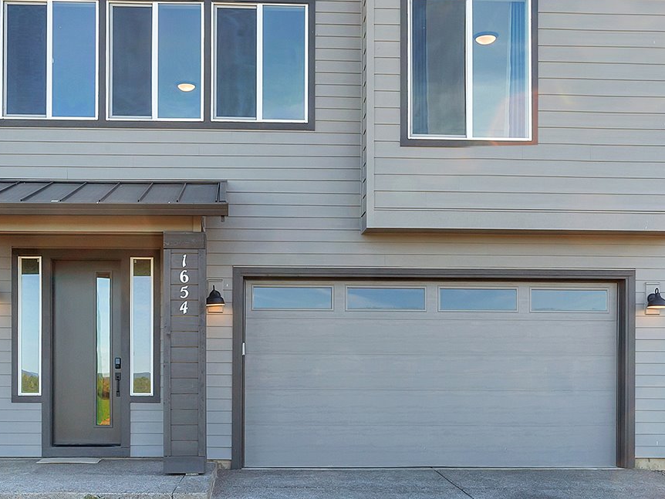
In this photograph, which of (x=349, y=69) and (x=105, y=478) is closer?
(x=105, y=478)

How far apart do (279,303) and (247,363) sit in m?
0.72

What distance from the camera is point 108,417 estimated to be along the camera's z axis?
38.0 ft

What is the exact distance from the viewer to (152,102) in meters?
11.5

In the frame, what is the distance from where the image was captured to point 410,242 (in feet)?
38.6

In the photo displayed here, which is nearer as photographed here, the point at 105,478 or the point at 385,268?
the point at 105,478

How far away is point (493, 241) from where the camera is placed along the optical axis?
11.9 metres

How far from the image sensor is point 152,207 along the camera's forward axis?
10.1 meters

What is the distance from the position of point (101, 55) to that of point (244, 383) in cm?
382

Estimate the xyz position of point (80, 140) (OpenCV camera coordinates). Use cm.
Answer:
(-267, -115, 1139)

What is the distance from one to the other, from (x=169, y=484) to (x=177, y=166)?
349 cm

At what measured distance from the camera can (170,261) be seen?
10.3 meters

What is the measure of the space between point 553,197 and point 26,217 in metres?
5.35

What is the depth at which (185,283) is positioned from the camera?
33.7 ft

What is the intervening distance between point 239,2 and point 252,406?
435 centimetres

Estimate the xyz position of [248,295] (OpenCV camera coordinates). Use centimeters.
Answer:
(-90, 49, 1172)

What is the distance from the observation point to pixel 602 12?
11501 mm

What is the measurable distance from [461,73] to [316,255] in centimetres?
246

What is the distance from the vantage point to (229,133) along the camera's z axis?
11.6 meters

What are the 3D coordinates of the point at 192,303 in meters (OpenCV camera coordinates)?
(-1.32, 0.50, 10.26)
